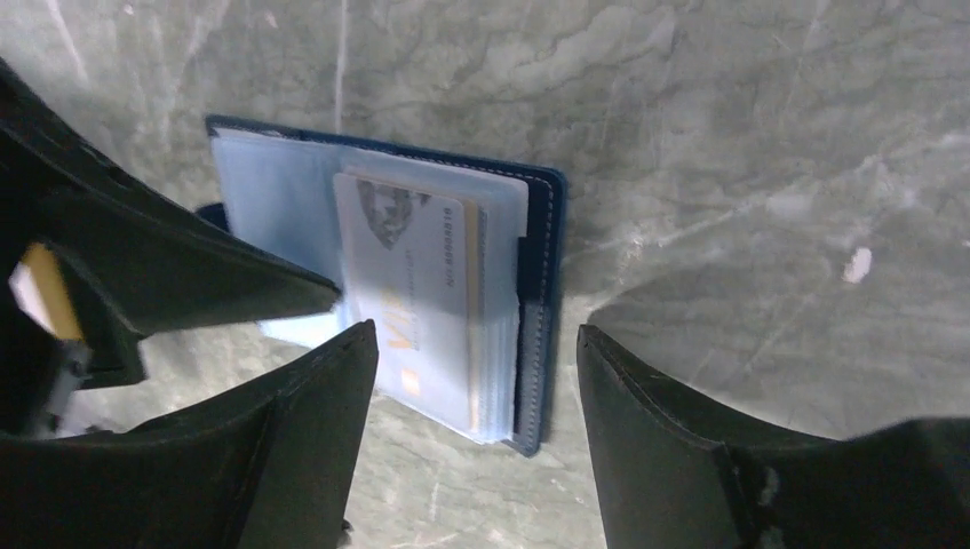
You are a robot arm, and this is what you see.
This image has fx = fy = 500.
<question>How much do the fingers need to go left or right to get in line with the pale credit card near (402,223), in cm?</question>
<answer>For the pale credit card near (402,223): 2.3 cm to the left.</answer>
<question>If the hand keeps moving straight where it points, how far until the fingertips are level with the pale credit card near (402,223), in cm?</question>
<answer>2.9 cm ahead.</answer>
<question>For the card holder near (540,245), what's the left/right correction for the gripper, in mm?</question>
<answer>Around 19 mm to the right.</answer>
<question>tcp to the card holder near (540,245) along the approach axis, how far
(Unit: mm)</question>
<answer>That'd be 18 mm.</answer>
